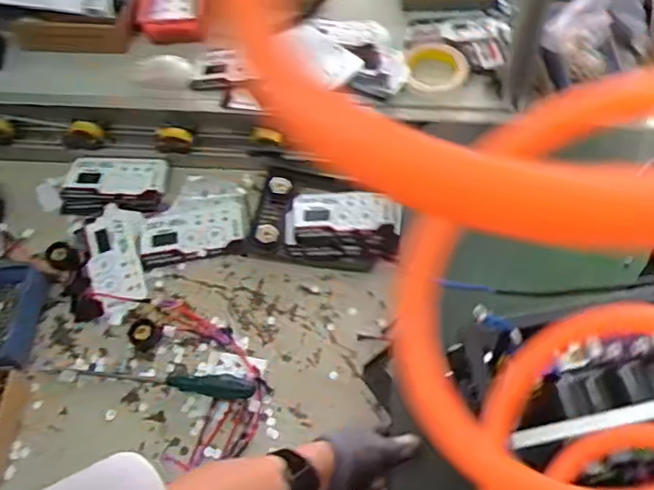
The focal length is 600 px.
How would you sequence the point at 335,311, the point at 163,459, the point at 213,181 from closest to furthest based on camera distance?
the point at 163,459 → the point at 335,311 → the point at 213,181

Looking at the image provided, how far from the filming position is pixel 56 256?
2.938 ft

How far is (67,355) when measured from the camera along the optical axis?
846mm

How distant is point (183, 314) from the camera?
85.4 centimetres

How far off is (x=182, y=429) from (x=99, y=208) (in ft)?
1.172

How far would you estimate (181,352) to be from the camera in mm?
835

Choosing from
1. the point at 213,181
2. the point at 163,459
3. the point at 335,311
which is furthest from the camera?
the point at 213,181

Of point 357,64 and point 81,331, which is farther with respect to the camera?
point 357,64

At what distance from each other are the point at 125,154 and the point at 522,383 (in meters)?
0.850

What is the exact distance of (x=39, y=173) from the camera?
96.5 cm

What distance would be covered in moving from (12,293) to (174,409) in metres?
0.277

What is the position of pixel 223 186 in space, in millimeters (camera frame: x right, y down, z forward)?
(-155, -90, 937)

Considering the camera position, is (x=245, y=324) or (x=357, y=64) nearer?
(x=245, y=324)

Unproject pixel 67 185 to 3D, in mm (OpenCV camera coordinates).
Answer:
(-371, -89, 923)

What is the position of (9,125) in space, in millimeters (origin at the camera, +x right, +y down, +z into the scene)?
(-468, -180, 956)

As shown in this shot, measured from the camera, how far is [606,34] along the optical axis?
2.632 feet

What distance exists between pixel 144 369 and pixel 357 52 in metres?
0.565

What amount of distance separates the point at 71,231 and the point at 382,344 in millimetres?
480

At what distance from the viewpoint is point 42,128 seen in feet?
3.098

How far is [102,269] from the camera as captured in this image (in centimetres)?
87.7

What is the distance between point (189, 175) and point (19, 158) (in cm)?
25.5

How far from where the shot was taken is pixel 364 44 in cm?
94.9

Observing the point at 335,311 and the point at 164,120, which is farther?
the point at 164,120
